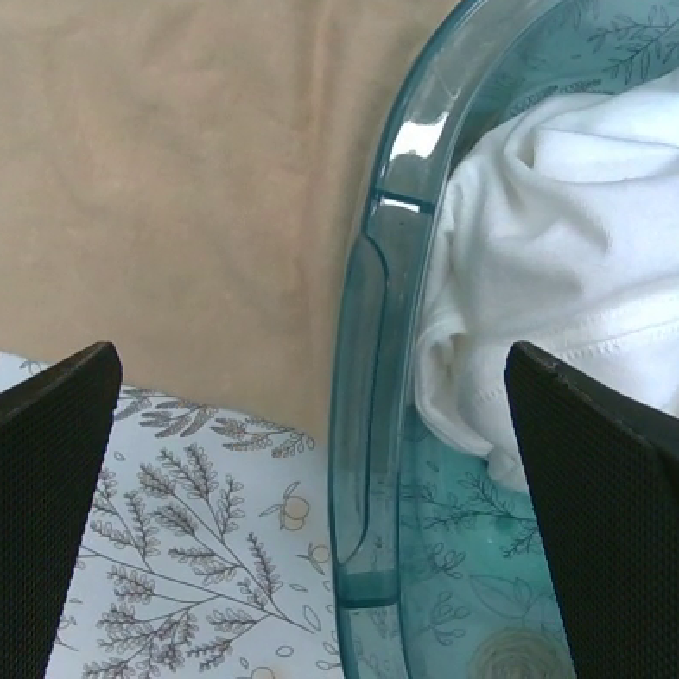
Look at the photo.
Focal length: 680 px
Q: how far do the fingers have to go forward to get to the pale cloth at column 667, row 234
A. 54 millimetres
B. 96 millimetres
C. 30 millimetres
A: C
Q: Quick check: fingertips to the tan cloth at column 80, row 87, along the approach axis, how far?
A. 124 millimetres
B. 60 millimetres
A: A
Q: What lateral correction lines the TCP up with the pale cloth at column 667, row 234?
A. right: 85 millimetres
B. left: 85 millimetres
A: A
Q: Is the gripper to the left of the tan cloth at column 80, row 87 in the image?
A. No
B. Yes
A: A
